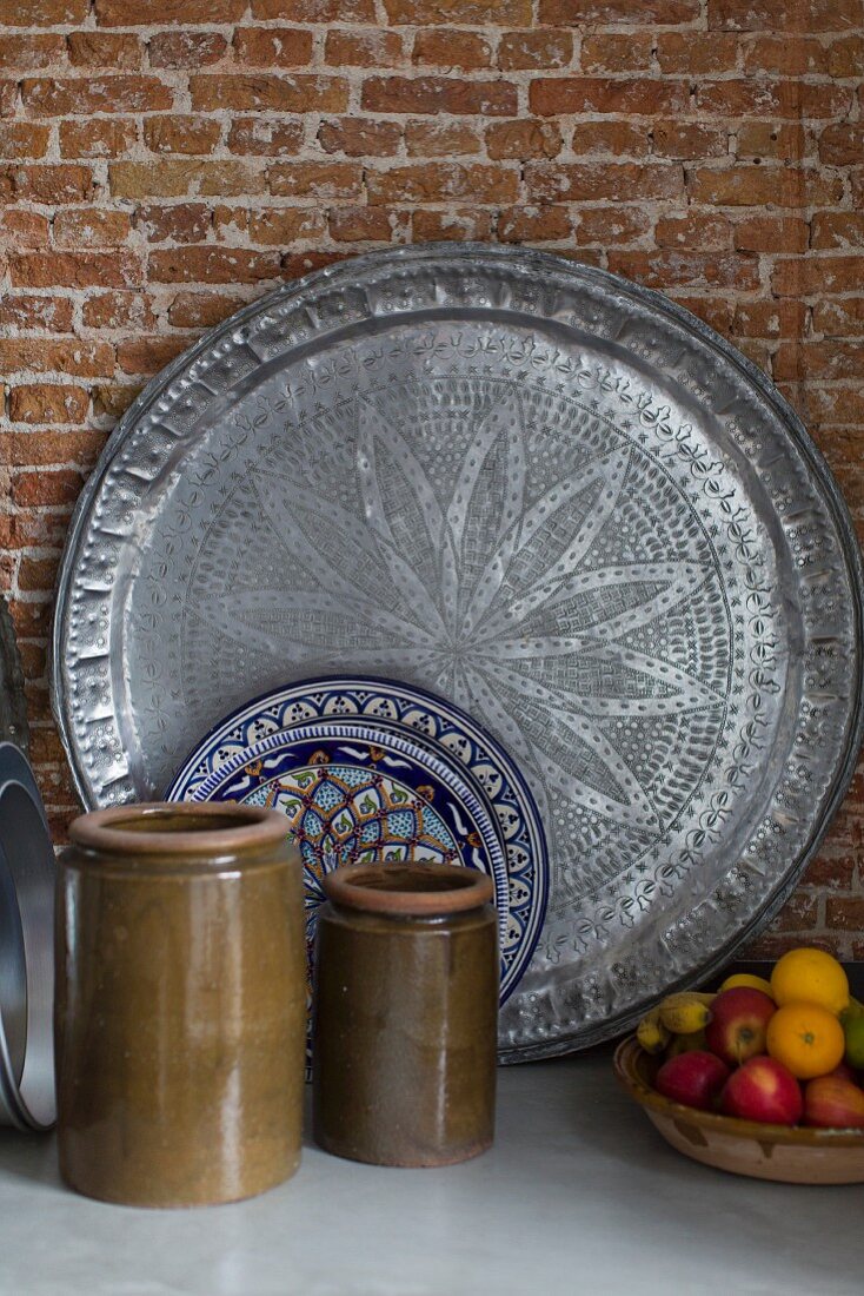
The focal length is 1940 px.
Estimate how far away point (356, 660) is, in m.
2.10
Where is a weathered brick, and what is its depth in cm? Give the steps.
Location: (438, 96)
Endpoints: (361, 93), (517, 100)
Apparent size = √((517 − 361)² + (100 − 93)²) = 156 px
Actual size ≈ 17.1 cm
Distance from the camera = focal length × actual size ÷ apparent size = 1940 × 17.1 ÷ 156 = 212.7 cm
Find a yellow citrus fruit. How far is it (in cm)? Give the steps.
Location: (806, 1039)
Endpoints: (772, 1018), (837, 1062)
Apparent size = √((837 − 772)² + (1062 − 1018)²) = 78 px
Actual size ≈ 7.2 cm
Distance from the camera = focal length × actual size ÷ apparent size = 1940 × 7.2 ÷ 78 = 179.1 cm
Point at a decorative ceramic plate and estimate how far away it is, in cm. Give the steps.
Location: (384, 792)
Endpoints: (223, 722), (544, 865)
Apparent size = √((544 − 223)² + (865 − 722)²) = 351 px
Actual size ≈ 36.8 cm
Distance from the camera = focal length × actual size ÷ apparent size = 1940 × 36.8 ÷ 351 = 203.4 cm
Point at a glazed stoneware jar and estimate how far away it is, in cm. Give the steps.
Location: (179, 1003)
Endpoints: (175, 1205), (183, 805)
Apparent size = √((183 − 175)² + (1205 − 805)²) = 400 px
Actual size ≈ 35.3 cm
Distance from the camera = focal length × actual size ÷ apparent size = 1940 × 35.3 ÷ 400 = 171.2 cm
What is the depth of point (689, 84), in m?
2.14
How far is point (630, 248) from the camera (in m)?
2.15
